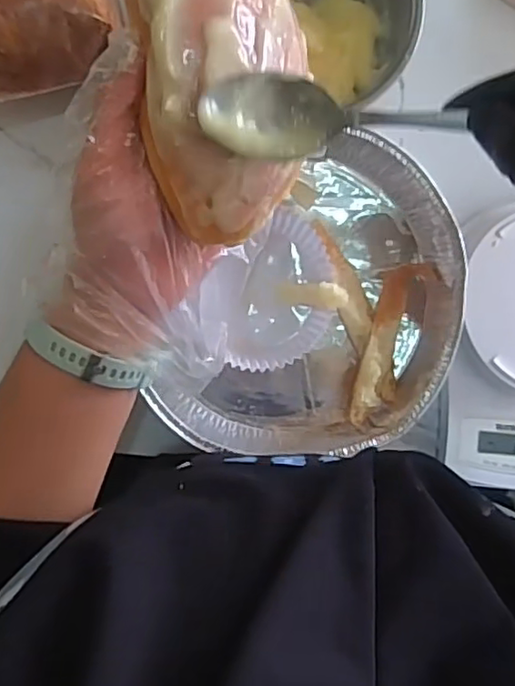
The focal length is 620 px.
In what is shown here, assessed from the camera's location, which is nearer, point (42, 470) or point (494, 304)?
point (42, 470)

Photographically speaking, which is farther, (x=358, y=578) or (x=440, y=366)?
(x=440, y=366)

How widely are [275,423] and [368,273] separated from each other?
0.405 ft

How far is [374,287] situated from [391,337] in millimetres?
40

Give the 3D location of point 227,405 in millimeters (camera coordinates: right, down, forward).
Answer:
(-19, 40, 433)

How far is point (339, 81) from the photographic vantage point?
40.8 centimetres

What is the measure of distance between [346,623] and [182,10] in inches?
8.70

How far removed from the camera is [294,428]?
0.432 metres

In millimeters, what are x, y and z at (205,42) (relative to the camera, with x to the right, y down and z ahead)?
(-21, -121, 238)

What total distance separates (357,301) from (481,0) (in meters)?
0.245

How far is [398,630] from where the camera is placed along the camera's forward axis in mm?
184

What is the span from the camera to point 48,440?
309mm

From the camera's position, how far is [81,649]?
0.174 meters

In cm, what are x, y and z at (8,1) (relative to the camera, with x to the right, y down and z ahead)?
(-14.7, -20.2, 35.2)

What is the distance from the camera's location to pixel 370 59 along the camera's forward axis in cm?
41.3

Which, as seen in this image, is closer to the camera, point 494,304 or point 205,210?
point 205,210

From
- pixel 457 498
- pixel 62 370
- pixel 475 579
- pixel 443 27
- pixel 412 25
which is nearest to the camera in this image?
pixel 475 579

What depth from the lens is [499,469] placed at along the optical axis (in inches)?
16.79

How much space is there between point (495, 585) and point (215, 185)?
176mm

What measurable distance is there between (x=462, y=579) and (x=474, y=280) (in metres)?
0.242

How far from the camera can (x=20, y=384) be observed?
301 mm

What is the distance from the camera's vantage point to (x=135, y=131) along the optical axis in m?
0.256

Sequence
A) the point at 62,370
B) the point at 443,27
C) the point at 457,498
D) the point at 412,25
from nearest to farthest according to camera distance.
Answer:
the point at 457,498
the point at 62,370
the point at 412,25
the point at 443,27
